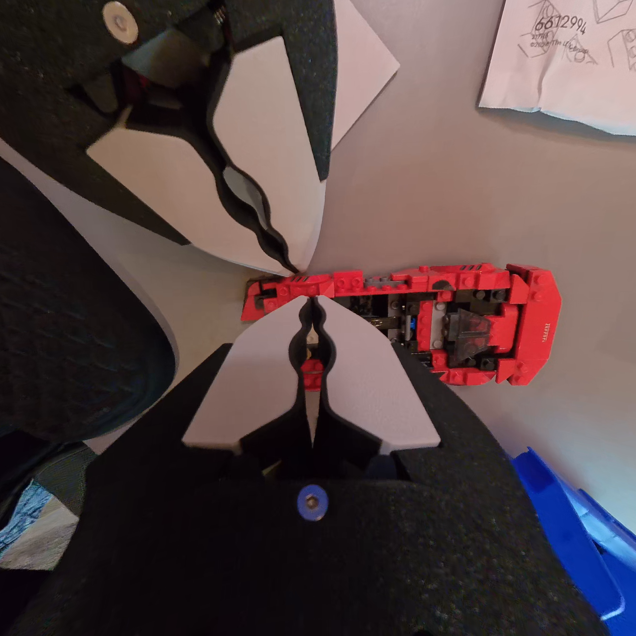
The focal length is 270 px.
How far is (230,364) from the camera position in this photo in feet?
0.281

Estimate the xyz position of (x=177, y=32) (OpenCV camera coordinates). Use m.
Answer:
(-0.039, -0.078, 0.073)

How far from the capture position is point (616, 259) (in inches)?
6.46

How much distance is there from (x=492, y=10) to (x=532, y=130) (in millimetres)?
57

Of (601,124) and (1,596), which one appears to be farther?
(1,596)

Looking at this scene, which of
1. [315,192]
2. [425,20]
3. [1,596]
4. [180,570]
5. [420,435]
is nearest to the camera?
[180,570]

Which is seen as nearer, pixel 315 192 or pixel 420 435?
pixel 420 435

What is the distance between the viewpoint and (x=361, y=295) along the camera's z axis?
0.144 metres

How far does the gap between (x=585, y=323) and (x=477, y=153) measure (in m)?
0.135

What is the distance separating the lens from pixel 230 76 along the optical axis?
0.070 metres

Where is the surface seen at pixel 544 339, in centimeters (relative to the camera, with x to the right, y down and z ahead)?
(11.9, 1.2, 14.1)

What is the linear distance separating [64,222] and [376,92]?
0.183 m

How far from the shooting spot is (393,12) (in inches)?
4.88

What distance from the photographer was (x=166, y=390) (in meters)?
0.193

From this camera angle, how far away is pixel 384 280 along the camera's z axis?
0.148m

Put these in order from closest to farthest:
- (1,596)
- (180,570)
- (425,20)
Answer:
(180,570), (425,20), (1,596)

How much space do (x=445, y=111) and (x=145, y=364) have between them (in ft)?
0.728

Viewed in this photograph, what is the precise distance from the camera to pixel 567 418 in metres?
0.205

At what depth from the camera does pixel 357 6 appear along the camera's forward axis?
0.123 m

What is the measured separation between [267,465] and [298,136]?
0.324 feet

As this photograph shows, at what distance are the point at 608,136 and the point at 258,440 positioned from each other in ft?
0.729

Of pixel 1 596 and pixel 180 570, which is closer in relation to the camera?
pixel 180 570

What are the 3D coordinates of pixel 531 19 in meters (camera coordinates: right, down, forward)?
(0.097, -0.136, 0.123)
